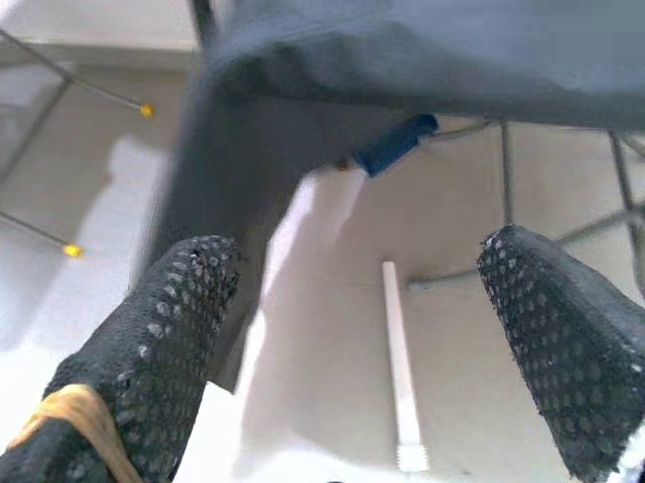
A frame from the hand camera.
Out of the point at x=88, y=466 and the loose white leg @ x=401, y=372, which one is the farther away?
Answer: The loose white leg @ x=401, y=372
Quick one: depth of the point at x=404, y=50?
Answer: 13.3 centimetres
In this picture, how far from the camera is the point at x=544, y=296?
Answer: 7.4 centimetres
